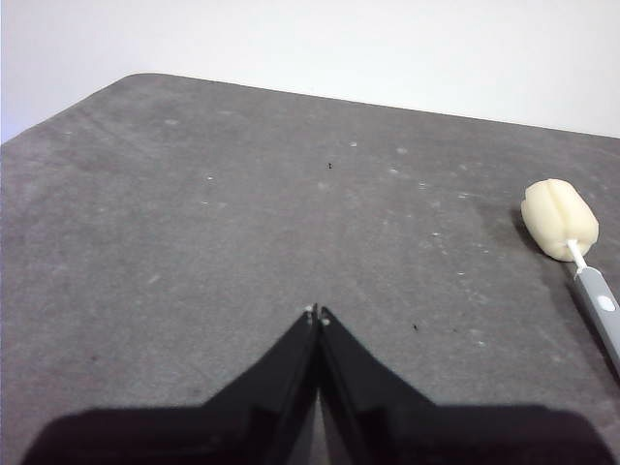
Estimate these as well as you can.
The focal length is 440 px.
how far r the fingers from the cup brush near (x=573, y=250)
12.9 inches.

